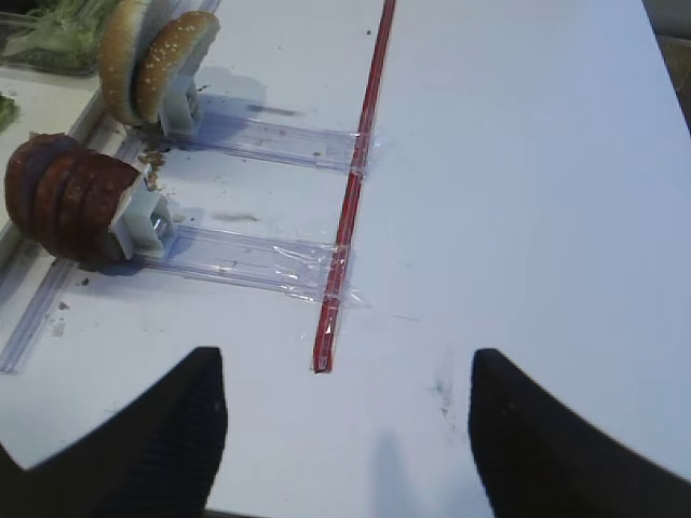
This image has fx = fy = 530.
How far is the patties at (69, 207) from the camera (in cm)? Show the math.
True size ≈ 6.4 cm
Edge pixels: (57, 256), (85, 147)
Size in the image = sqrt((85 - 57)^2 + (256 - 147)^2) = 113 px
Depth = focal length * true size / size in the image = 530 * 6.4 / 113 = 30.0 cm
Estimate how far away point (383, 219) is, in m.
0.36
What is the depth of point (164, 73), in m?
0.32
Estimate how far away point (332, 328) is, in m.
0.31
